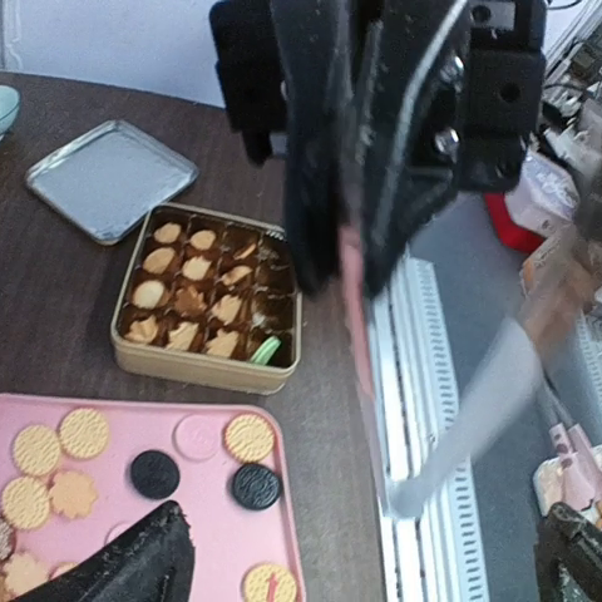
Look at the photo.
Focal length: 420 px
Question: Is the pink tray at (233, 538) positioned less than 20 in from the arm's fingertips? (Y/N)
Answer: Y

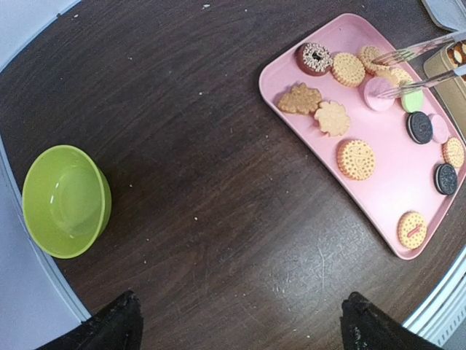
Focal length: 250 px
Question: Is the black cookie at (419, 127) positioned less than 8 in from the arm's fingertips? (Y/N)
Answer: N

